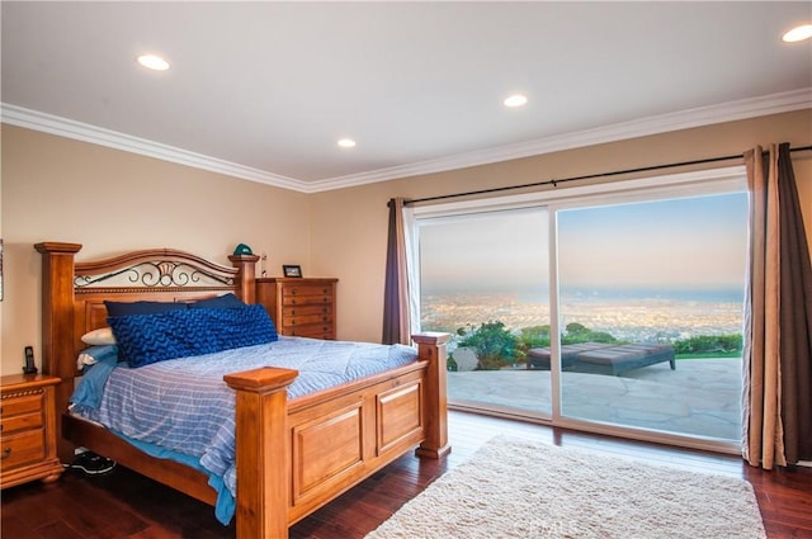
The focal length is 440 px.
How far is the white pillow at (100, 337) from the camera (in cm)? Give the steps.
Opposite edges: (80, 338), (114, 336)
Actual size ≈ 23.4 cm
Size in pixels = √((114 − 80)² + (338 − 336)²) = 34 px
Depth = focal length × actual size / size in pixels = 440 × 23.4 / 34 = 302.8 cm
